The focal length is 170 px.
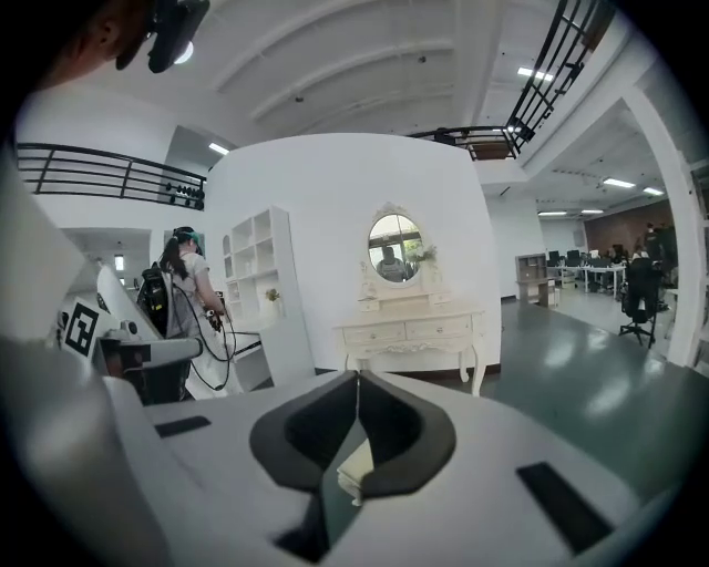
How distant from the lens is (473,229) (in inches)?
44.94

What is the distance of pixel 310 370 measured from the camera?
5.662 feet

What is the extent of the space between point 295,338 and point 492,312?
182.7cm

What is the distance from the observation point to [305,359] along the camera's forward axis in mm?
1672

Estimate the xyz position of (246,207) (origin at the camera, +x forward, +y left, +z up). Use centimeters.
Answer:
(191.4, 150.5, 111.7)

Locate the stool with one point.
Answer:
(352, 473)

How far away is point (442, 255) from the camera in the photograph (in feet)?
4.039

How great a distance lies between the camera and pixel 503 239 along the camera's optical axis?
9.508ft

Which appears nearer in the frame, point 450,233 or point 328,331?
point 450,233

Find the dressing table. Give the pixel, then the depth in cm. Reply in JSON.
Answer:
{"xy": [412, 331], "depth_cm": 97.2}

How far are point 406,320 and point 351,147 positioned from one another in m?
1.696

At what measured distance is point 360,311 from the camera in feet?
4.444

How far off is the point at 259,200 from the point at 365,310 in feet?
6.274

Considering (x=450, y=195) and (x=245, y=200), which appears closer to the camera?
(x=450, y=195)

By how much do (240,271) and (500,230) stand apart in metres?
4.810

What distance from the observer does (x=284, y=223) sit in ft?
5.316

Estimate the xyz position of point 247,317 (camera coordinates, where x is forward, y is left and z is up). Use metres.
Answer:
(1.786, 1.306, -0.340)

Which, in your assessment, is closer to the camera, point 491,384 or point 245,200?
point 491,384

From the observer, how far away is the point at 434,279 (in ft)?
3.970
